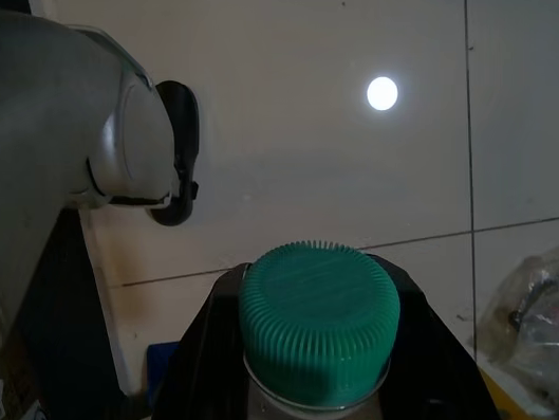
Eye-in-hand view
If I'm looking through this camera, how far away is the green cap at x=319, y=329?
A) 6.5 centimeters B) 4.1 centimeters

A)

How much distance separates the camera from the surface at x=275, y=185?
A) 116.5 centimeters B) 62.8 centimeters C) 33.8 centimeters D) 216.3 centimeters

B)

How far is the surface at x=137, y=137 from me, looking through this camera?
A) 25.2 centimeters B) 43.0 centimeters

A)

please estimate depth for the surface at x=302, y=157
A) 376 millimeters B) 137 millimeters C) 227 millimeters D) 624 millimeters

D)

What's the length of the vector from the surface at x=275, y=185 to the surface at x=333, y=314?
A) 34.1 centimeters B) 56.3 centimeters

B)

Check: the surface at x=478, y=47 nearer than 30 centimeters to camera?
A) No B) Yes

A)

